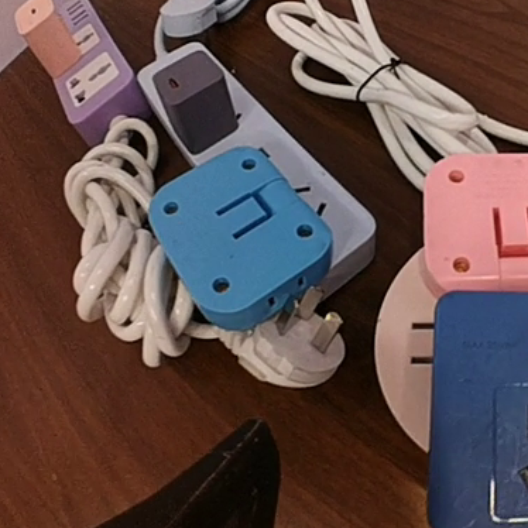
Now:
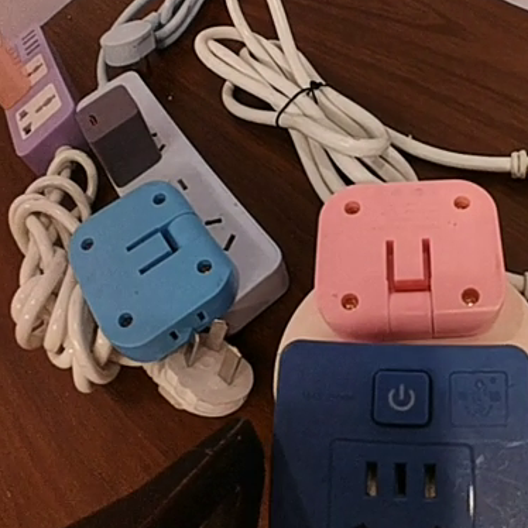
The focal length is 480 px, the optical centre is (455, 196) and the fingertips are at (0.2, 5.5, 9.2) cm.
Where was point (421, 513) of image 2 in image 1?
out of view
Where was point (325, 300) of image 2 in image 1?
[437, 263]
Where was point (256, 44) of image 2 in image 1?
[326, 21]
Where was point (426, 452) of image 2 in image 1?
out of view
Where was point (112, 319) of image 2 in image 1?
[205, 285]
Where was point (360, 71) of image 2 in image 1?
[431, 53]
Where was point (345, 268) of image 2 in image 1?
[454, 233]
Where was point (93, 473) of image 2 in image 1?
[157, 454]
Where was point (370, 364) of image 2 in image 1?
[527, 311]
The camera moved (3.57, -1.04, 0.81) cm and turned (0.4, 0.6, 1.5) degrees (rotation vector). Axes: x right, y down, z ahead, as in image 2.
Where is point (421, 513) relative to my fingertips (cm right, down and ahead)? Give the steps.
Same point in image 1: out of view, so can't triangulate
Depth by eye ≈ 8.6 cm
Right of the camera ≈ -0.7 cm
Down from the camera ≈ 6.7 cm
From the fingertips = (right, down, depth) − fingertips = (-0.7, 6.7, 8.6) − (0.2, 5.5, 9.2) = (-0.9, 1.2, -0.6) cm
Between the fingers? yes
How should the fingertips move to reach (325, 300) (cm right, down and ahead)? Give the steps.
Same point in image 1: (437, 263)
Lens distortion: small
With the camera's turn undone = (437, 263) rotated by (-0.4, -0.6, -1.5) degrees = (434, 267)
Parallax in x = 434 − 325 = 109 px
Pixels from centre = 434 − 455 = -21 px
Depth = (focal length × move right − pixels from centre × move ahead) ÷ parallax = (480 × 3.57 − (-21) × 0.81) ÷ 109 = (1713.6 − (-17.01)) ÷ 109 = 1730.61 ÷ 109 = 15.9 cm
Right of the camera ≈ -4.5 cm
Down from the camera ≈ 3.6 cm
From the fingertips = (right, down, depth) − fingertips = (-4.5, 3.6, 15.9) − (0.2, 5.5, 9.2) = (-4.7, -1.9, 6.7) cm
Between the fingers? no
